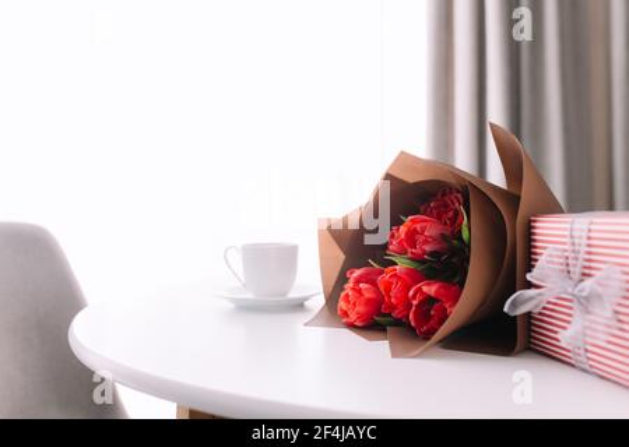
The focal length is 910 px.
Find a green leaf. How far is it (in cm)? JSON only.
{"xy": [406, 261], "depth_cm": 115.2}
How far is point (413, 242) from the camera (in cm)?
114.6
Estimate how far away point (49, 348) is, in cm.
160.3
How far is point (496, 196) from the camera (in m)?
1.106
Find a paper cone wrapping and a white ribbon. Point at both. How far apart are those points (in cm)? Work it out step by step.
Paper cone wrapping: at (484, 247), depth ≈ 109.5 cm
White ribbon: at (573, 287), depth ≈ 99.5 cm
Difference in the image plane ≈ 8.9 cm
Depth difference = 109.5 - 99.5 = 10.0 cm
Total distance = √(difference in the image plane² + depth difference²) = √(8.9² + 10.0²) = 13.4 cm
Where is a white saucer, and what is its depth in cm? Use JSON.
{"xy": [270, 301], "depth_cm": 138.7}
